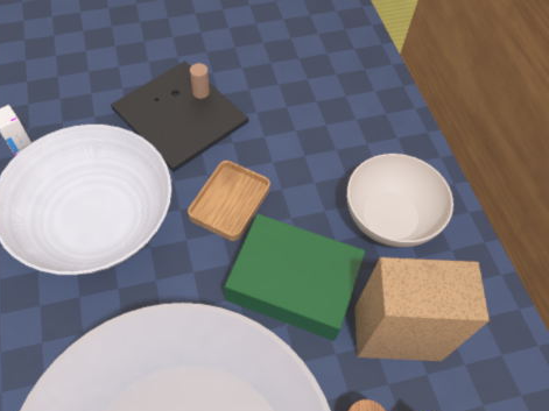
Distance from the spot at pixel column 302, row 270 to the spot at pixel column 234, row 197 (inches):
5.4 in
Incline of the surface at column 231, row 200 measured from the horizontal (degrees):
0°
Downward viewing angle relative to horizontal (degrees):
58°
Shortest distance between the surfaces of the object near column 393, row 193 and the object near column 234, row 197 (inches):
3.7 in
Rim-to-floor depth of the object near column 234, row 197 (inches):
0.4 in
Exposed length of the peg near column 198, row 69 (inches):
1.6 in
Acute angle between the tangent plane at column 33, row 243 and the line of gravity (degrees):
45°
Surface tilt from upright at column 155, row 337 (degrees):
13°
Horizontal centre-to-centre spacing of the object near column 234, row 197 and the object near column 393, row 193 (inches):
7.4 in
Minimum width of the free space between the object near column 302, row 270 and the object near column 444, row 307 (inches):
0.4 in
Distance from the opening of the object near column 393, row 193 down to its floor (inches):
1.6 in
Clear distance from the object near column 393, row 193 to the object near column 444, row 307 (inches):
2.2 in
